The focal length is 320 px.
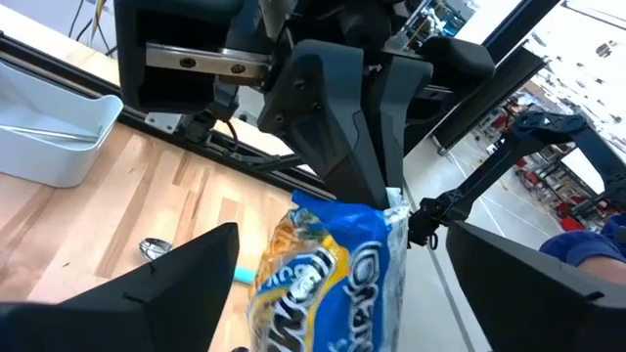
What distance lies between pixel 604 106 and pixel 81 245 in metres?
5.005

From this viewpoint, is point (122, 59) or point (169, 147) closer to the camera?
point (122, 59)

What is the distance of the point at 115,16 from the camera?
0.310 feet

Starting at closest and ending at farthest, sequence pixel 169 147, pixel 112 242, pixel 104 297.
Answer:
pixel 104 297, pixel 112 242, pixel 169 147

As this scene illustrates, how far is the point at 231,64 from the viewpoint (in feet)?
0.421

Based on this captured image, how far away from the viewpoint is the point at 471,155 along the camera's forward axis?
4.897 m

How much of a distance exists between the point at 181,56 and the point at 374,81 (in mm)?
81

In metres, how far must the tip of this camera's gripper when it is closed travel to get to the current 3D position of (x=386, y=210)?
0.019

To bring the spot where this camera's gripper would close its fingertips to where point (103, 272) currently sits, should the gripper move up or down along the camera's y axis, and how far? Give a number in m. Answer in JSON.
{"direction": "down", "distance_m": 0.093}

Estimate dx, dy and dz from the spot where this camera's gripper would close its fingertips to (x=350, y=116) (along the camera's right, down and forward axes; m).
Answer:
(0.004, -0.044, 0.019)

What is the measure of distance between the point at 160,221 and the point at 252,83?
1.297 ft

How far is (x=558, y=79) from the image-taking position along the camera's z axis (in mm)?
4040

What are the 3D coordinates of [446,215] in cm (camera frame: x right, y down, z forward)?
(31.0, 8.7, 75.0)

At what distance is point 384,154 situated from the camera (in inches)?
5.25

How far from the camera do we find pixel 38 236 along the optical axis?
364mm

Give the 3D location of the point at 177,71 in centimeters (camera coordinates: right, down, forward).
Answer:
(-5.9, -4.6, 13.4)

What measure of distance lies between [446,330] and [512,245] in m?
2.326

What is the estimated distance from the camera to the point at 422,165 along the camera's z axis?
3783mm

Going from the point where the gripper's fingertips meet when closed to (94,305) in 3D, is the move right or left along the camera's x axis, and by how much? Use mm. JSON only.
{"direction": "left", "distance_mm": 50}

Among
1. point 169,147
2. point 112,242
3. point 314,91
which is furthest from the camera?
point 169,147

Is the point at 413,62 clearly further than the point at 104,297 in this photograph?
Yes

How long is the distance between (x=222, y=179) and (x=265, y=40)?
1.612ft

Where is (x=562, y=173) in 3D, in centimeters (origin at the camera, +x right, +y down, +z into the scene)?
(373.9, -8.3, 474.0)

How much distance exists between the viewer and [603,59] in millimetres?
3645

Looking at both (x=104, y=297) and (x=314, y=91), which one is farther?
(x=314, y=91)

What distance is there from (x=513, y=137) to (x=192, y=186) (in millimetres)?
617

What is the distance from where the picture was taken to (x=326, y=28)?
13.9 cm
